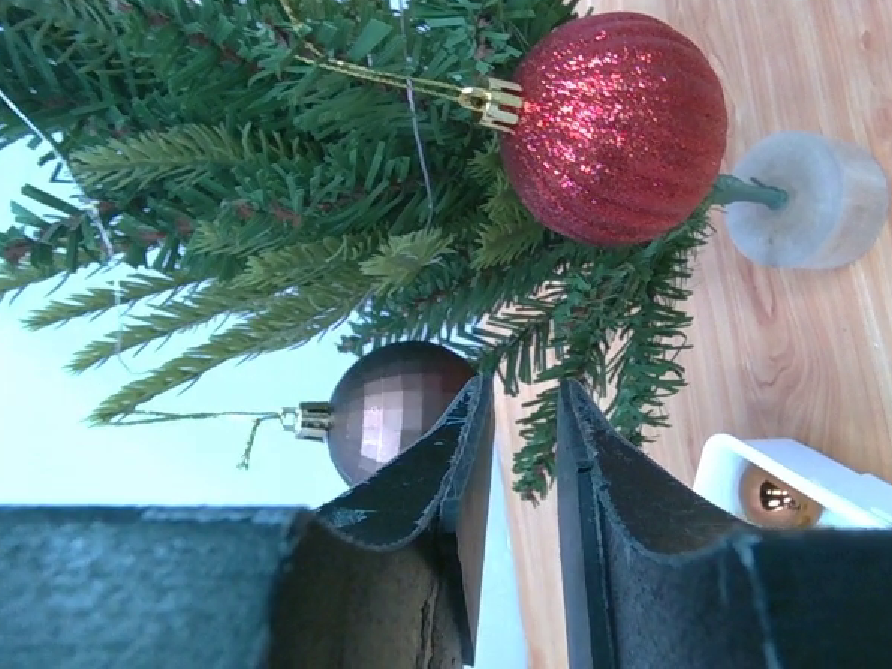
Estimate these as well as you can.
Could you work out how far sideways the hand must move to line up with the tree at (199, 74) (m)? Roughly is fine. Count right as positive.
-0.08

